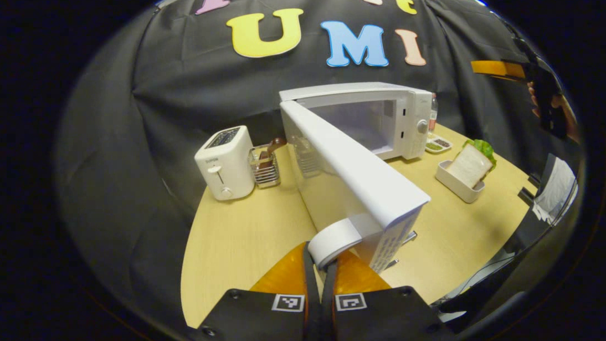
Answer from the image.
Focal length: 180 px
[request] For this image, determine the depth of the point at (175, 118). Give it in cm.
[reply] 59.8
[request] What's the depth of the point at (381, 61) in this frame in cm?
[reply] 70.0
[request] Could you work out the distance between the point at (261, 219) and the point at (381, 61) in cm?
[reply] 98.9
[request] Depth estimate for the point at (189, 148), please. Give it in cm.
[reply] 69.2
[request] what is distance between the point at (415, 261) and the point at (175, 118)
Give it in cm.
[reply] 96.8
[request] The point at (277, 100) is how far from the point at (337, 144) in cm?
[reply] 65.1
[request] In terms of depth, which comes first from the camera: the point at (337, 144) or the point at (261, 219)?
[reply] point at (337, 144)
